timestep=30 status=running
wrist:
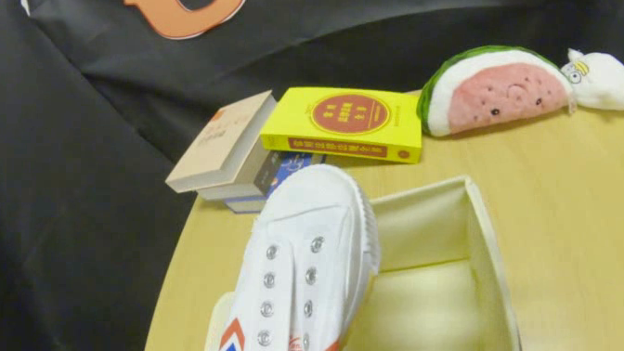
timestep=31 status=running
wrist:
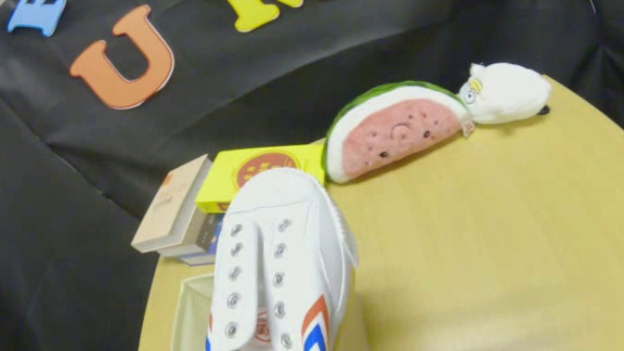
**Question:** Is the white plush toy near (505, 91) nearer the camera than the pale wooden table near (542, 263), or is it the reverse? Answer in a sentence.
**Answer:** Comparing how far the white plush toy near (505, 91) and the pale wooden table near (542, 263) are from the camera, the nearer is the pale wooden table.

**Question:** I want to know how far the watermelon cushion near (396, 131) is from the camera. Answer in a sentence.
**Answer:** The watermelon cushion near (396, 131) sits 50.2 cm from the camera.

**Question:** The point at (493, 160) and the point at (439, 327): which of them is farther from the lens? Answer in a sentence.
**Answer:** Ranking the point at (493, 160) and the point at (439, 327) by depth, the farther comes out as the point at (493, 160).

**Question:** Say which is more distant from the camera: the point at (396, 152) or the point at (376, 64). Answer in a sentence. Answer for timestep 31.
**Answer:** Of the point at (396, 152) and the point at (376, 64), the one farther from the camera is the point at (376, 64).

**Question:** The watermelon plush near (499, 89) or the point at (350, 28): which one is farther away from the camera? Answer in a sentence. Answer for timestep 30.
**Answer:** Ranking the watermelon plush near (499, 89) and the point at (350, 28) by depth, the farther comes out as the point at (350, 28).

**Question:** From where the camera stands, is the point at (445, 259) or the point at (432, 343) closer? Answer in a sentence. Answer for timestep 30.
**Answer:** Between the point at (445, 259) and the point at (432, 343), the lens is nearest to the point at (432, 343).

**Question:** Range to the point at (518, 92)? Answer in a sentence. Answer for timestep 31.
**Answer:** Relative to the camera, the point at (518, 92) sits at a depth of 44.3 cm.

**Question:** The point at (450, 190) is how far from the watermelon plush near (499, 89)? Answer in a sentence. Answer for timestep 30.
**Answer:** The Euclidean distance from the watermelon plush near (499, 89) to the point at (450, 190) measures 30.7 cm.

